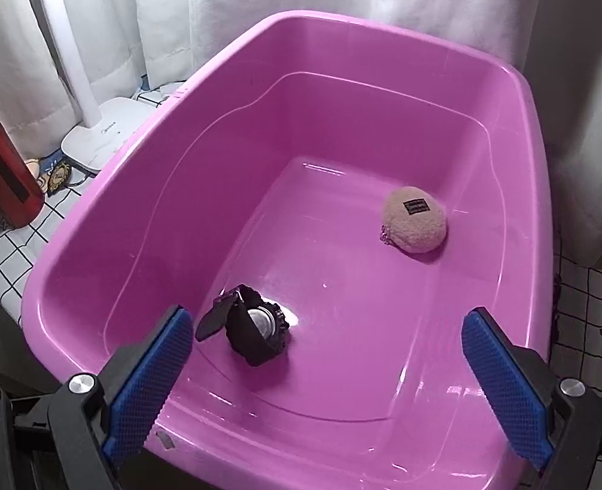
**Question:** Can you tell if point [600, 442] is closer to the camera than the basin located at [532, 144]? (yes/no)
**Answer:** Yes.

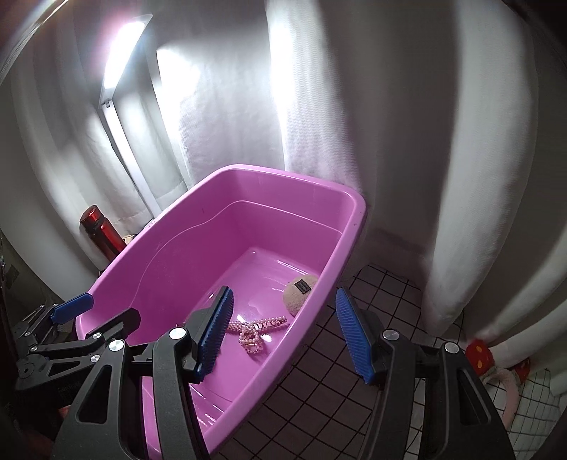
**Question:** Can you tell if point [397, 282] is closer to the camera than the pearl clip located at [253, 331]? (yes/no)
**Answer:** No.

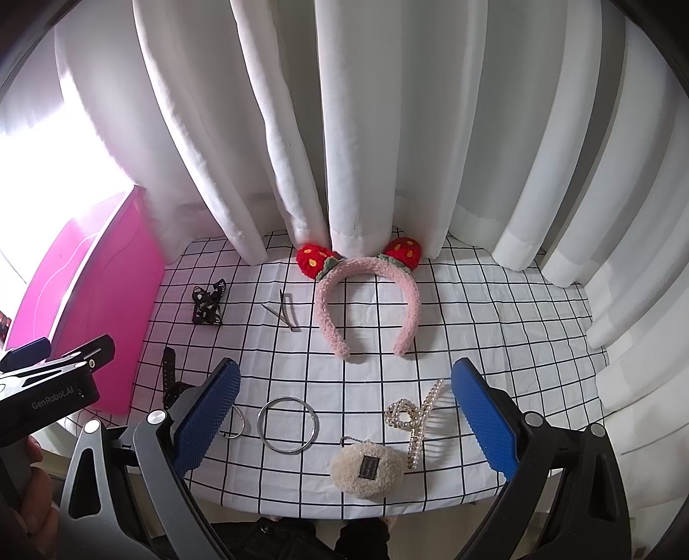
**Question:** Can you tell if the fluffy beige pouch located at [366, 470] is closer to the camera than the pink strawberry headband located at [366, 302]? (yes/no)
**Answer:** Yes.

